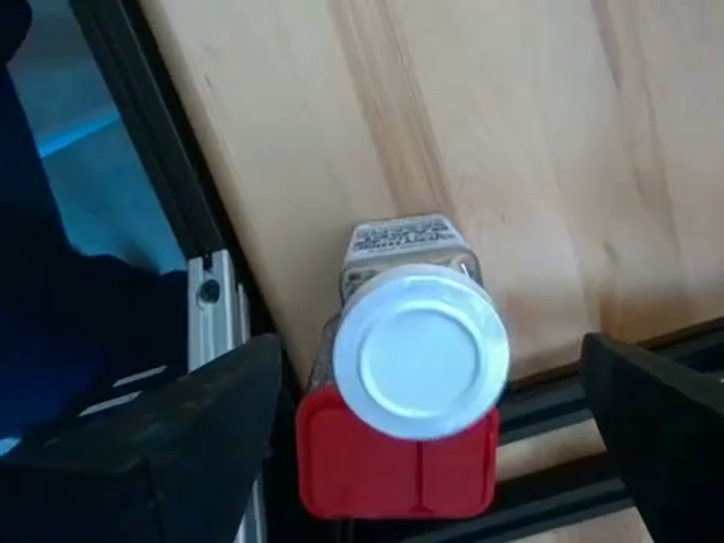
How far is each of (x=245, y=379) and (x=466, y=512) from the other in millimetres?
109

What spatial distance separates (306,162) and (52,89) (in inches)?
4.55

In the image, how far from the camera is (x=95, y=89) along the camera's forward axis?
216 mm

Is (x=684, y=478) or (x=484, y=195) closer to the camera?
(x=684, y=478)

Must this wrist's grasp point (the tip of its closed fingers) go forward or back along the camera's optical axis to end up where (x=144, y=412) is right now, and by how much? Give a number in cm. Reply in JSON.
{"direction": "back", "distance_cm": 3.7}

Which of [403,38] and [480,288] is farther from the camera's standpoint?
[403,38]

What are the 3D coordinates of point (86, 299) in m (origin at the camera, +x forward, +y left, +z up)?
(0.254, 0.137, -0.014)

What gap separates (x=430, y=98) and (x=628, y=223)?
0.105 meters

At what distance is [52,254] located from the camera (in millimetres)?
250

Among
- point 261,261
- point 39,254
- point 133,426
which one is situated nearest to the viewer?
point 133,426

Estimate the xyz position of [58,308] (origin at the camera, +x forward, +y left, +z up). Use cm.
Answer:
(25.9, 15.4, -1.9)

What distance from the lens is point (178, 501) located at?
0.068 metres

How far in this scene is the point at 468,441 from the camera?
0.152 meters

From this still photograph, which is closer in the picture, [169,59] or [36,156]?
[169,59]

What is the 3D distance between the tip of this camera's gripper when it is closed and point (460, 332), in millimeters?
14

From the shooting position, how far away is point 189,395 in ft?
0.248

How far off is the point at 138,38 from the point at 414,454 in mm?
193

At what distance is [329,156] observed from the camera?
21.4 cm

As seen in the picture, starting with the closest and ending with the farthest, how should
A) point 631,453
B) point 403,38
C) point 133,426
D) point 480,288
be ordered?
point 133,426, point 631,453, point 480,288, point 403,38

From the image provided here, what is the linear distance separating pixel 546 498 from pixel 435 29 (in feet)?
0.724

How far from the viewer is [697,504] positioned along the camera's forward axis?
0.245ft

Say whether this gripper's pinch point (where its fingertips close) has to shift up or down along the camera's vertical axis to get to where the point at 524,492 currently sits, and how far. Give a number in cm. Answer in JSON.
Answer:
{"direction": "down", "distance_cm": 9.1}

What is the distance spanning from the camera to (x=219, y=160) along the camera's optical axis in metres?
0.219

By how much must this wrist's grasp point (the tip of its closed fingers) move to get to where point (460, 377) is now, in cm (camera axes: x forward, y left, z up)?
(1.3, -0.7, -0.7)

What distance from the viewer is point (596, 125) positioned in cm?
20.4

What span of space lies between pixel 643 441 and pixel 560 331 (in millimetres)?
146

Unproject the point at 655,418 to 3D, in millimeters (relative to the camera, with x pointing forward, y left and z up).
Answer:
(85, -53, -26)
